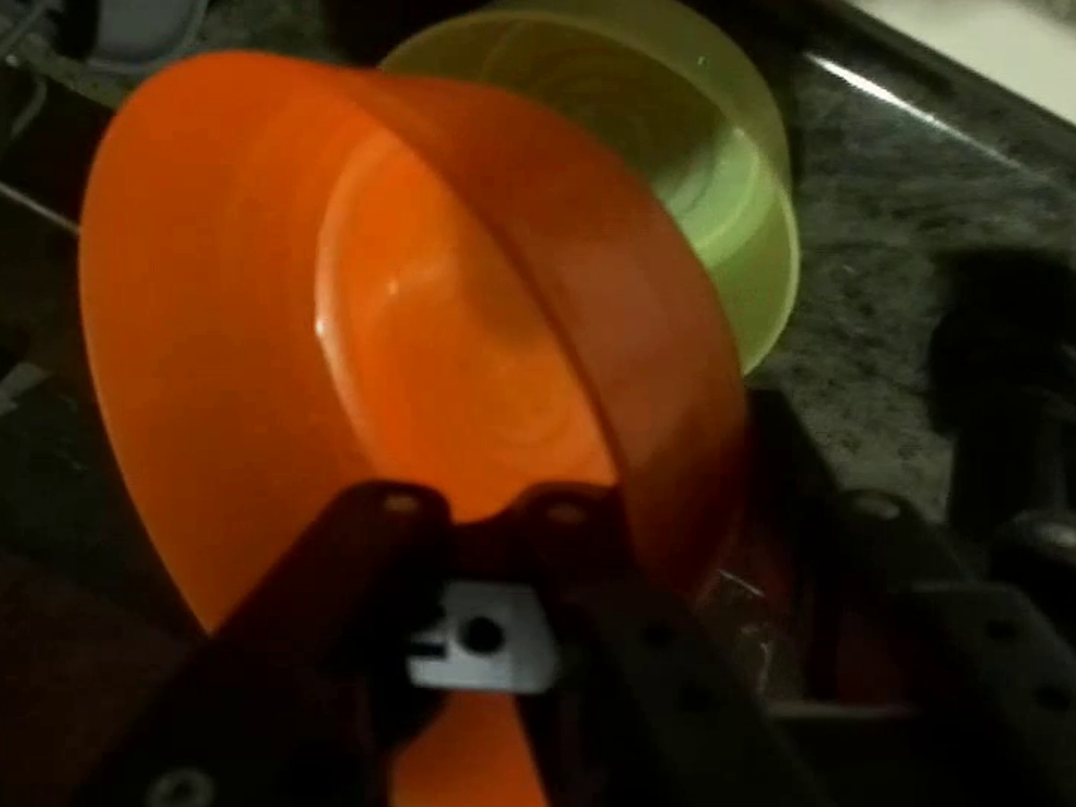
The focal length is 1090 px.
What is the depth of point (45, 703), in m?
0.255
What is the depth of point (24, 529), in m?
0.278
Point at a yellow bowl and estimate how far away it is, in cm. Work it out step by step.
Position in the image: (746, 180)
Edge pixels: (496, 1), (800, 258)
Apparent size = √((800 − 496)² + (258 − 1)²) = 398 px
Actual size ≈ 8.9 cm
Distance = focal length × actual size / apparent size = 1090 × 8.9 / 398 = 24.4 cm
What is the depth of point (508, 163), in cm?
13.8
